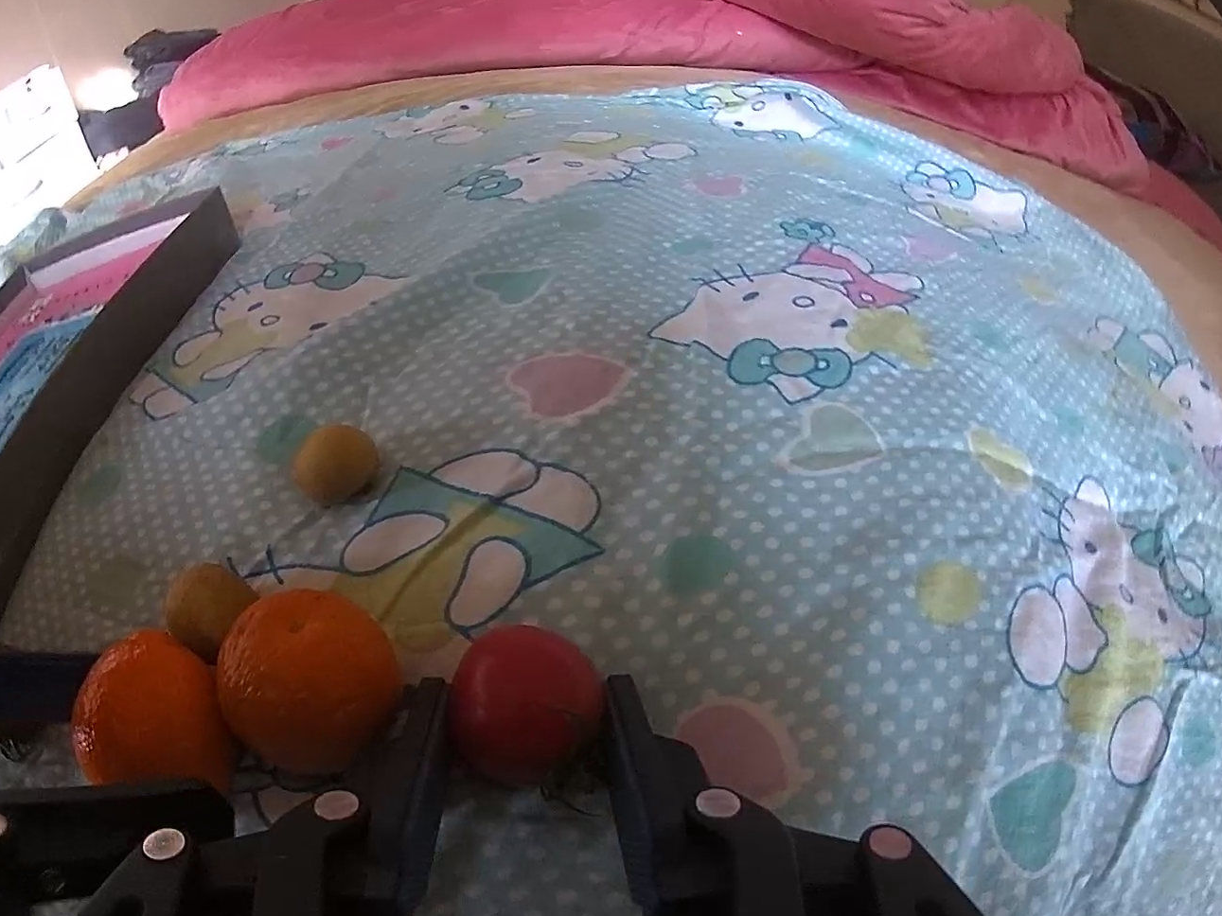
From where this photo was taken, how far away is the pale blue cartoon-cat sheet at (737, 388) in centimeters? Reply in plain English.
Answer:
Somewhere near 16.3 centimeters.
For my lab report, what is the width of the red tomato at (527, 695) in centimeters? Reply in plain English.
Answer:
About 3.1 centimeters across.
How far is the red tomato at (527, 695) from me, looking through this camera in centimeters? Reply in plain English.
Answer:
The camera is 10.4 centimeters from the red tomato at (527, 695).
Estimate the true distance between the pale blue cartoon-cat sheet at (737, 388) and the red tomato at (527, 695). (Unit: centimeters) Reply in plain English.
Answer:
The distance is about 11.4 centimeters.
